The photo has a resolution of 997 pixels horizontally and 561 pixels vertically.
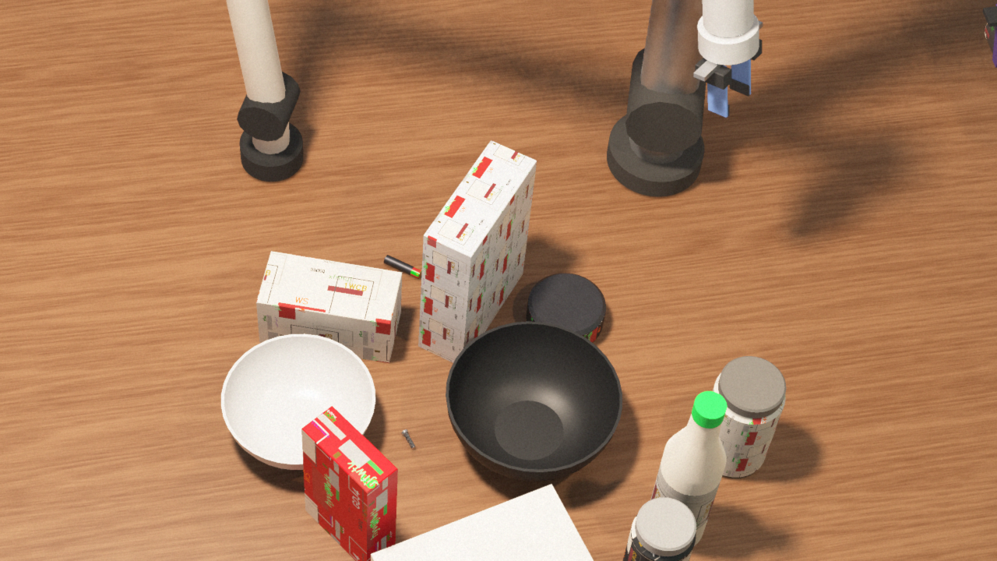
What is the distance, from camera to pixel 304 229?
2006 millimetres

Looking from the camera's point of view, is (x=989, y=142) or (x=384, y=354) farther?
(x=989, y=142)

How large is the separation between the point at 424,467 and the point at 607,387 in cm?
20.6

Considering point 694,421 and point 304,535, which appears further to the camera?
point 304,535

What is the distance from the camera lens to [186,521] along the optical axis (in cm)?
178.2

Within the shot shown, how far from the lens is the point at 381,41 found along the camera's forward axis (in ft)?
7.159

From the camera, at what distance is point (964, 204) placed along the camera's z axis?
2088mm

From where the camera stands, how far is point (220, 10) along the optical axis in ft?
7.204

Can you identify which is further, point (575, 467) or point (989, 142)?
point (989, 142)

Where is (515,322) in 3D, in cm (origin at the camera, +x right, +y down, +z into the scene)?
(1.8, 4.4, 186.0)

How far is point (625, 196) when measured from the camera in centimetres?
206.3

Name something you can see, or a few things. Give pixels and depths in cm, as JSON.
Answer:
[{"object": "box", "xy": [331, 303], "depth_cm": 185.7}, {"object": "jar", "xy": [662, 532], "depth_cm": 165.8}]

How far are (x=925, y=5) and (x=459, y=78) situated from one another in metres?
0.616

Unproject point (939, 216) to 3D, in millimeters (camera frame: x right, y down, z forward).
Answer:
(515, -75, 2075)

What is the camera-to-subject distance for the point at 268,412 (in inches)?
73.11

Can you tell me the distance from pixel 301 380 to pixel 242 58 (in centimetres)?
35.1

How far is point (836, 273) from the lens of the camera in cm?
201.7

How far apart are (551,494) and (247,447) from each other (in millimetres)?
307
